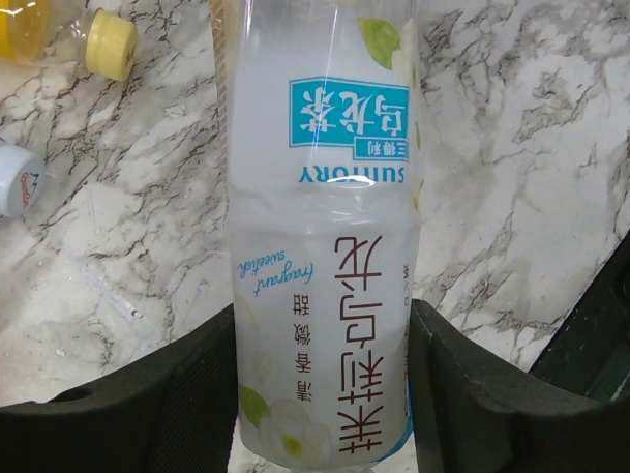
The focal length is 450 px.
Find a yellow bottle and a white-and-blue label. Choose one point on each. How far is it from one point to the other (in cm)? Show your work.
Yellow bottle: at (32, 31), depth ≈ 21.4 cm
White-and-blue label: at (349, 114), depth ≈ 11.1 cm
Offset across the image ≈ 16.9 cm
Depth offset = 21.4 − 11.1 = 10.3 cm
Total distance = √(offset across the image² + depth offset²) = √(16.9² + 10.3²) = 19.8 cm
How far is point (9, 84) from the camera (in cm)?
23.2
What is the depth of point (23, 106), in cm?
23.3
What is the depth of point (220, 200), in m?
0.258
